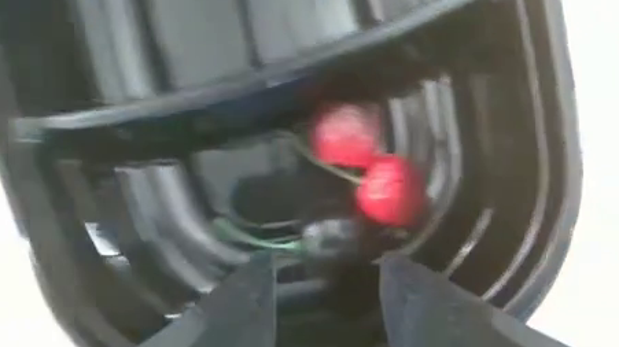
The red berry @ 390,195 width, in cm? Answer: 2.0 centimetres
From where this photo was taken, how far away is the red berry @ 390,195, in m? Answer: 0.132 metres
